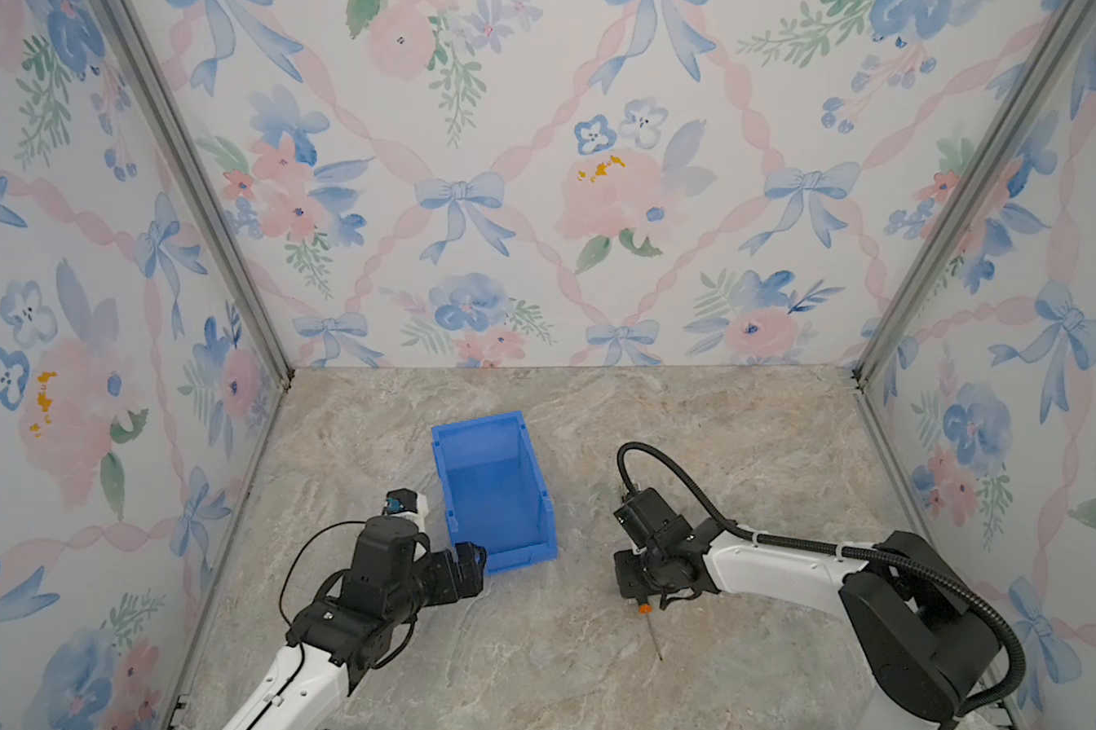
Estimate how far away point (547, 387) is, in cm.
120.5
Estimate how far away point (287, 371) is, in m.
1.239
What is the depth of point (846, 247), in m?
1.042
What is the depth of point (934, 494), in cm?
105.8
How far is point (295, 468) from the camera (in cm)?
108.3
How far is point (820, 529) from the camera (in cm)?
100.2
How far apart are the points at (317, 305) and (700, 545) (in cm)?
83.8
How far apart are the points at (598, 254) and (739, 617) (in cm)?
63.8
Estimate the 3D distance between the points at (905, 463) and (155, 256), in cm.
130.0
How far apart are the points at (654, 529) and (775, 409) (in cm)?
55.2
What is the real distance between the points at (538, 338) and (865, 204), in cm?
60.1
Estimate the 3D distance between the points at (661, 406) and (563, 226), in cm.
38.5
